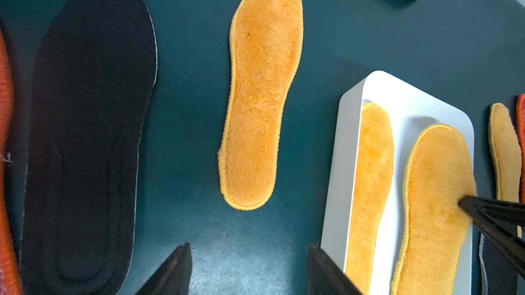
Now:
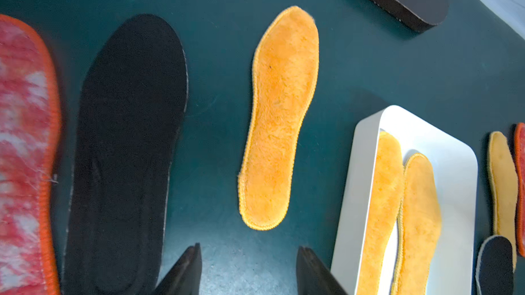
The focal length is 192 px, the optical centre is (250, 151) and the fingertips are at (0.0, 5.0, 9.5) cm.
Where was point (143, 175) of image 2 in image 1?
[109, 153]
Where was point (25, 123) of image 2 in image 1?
out of view
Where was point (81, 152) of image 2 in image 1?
[37, 128]
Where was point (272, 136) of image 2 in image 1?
[253, 110]
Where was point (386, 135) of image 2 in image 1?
[373, 106]
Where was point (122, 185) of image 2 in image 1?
[85, 163]
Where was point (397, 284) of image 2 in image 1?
[402, 264]
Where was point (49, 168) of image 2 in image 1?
[0, 146]
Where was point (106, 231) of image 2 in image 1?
[69, 213]
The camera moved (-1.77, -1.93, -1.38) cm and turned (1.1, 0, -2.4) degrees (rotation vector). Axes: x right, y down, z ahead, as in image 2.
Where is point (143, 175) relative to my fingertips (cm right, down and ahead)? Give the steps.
In image 1: (109, 153)
Lens distortion: small
Without the rotation = (109, 153) rotated by (-1.1, 0, 2.4) degrees = (109, 151)
Parallax in x = 109 − 143 = -34 px
Pixels from centre = 109 − 250 = -141 px
Depth = (focal length × move right − pixels from centre × move ahead) ÷ parallax = (192 × (-1.77) − (-141) × (-1.38)) ÷ (-34) = (-339.84 − 194.58) ÷ (-34) = -534.42 ÷ (-34) = 15.7 cm
Right of the camera = (x − centre x) × depth ÷ focal length = (143 − 250) × 15.7 ÷ 192 = -8.7 cm
Down from the camera = (y − centre y) × depth ÷ focal length = (175 − 151) × 15.7 ÷ 192 = 2.0 cm
Offset = (right, down, depth) − fingertips = (-8.7, 2.0, 15.7) − (0.0, 5.0, 9.5) = (-8.7, -3.0, 6.2) cm
Between the fingers? no
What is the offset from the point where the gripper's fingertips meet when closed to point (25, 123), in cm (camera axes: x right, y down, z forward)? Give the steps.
In image 1: out of view, so can't triangulate
Estimated depth ≈ 13.7 cm
Right of the camera ≈ -16.2 cm
Down from the camera ≈ -1.8 cm
Offset = (right, down, depth) − fingertips = (-16.2, -1.8, 13.7) − (0.0, 5.0, 9.5) = (-16.2, -6.8, 4.2) cm
Between the fingers? no
